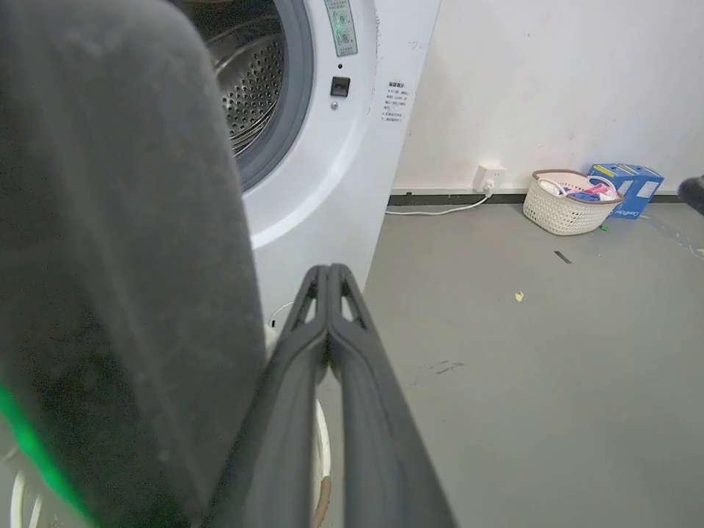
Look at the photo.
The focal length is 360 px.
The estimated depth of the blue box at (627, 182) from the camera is 132.0 centimetres.
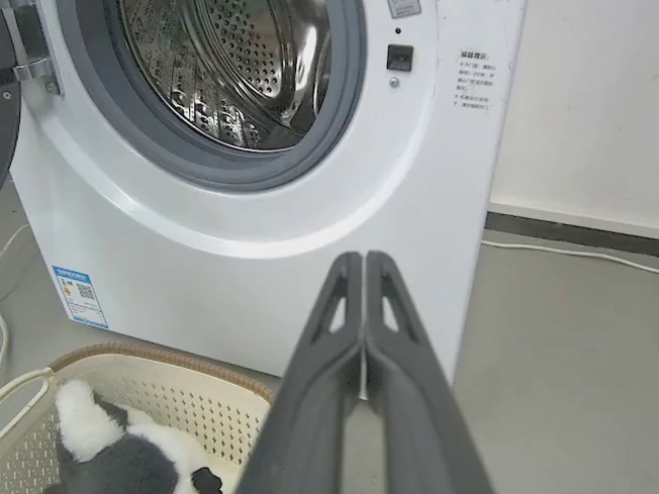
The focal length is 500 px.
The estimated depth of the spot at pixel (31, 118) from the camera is 60.2 centimetres.
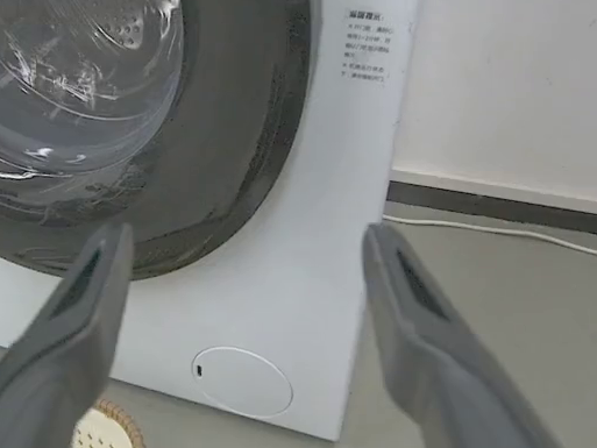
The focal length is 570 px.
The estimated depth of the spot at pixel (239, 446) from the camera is 66.1 centimetres.
